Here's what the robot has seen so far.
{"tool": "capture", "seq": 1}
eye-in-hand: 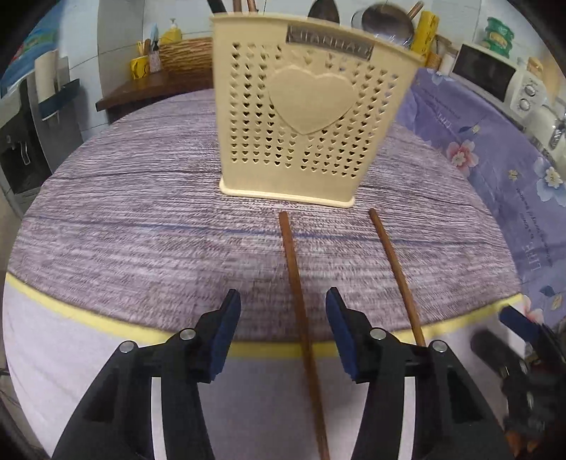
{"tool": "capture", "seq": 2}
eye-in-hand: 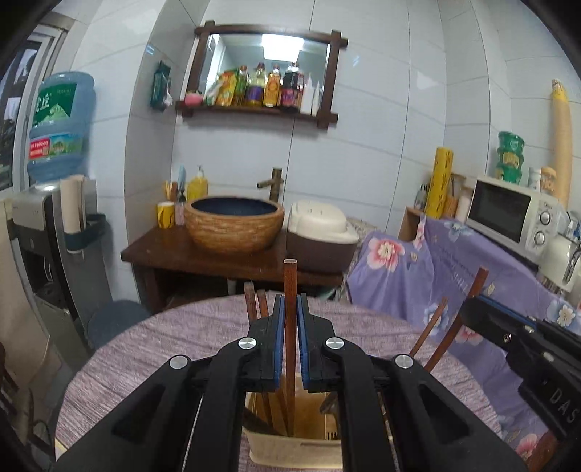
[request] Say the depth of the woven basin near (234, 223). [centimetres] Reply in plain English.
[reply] In this image, the depth of the woven basin near (234, 223) is roughly 66.1 centimeters.
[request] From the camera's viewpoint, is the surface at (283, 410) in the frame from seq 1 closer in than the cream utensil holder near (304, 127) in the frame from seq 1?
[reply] Yes.
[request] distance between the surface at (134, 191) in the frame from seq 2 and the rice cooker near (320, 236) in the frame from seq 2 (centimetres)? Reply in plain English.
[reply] The 3D distance between the surface at (134, 191) in the frame from seq 2 and the rice cooker near (320, 236) in the frame from seq 2 comes to 70.3 centimeters.
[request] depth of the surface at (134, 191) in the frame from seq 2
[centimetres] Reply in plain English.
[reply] The surface at (134, 191) in the frame from seq 2 lies at roughly 67.8 centimeters from the camera.
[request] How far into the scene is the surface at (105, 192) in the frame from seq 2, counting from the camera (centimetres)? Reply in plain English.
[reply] The picture puts the surface at (105, 192) in the frame from seq 2 at a depth of 59.8 centimeters.
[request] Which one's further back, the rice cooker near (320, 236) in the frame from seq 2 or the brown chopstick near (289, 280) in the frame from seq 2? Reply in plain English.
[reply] Of the rice cooker near (320, 236) in the frame from seq 2 and the brown chopstick near (289, 280) in the frame from seq 2, the more distant from the viewpoint is the rice cooker.
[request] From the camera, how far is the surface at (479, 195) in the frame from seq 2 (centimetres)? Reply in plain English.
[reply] The z-distance from the camera to the surface at (479, 195) in the frame from seq 2 is 69.3 centimeters.
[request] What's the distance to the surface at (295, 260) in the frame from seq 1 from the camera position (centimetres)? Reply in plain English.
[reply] The surface at (295, 260) in the frame from seq 1 appears at a camera distance of 15.9 centimeters.
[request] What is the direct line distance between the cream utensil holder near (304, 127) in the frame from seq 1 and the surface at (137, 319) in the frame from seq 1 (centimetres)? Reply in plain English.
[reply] As the crow flies, the cream utensil holder near (304, 127) in the frame from seq 1 to the surface at (137, 319) in the frame from seq 1 is 17.8 centimeters.
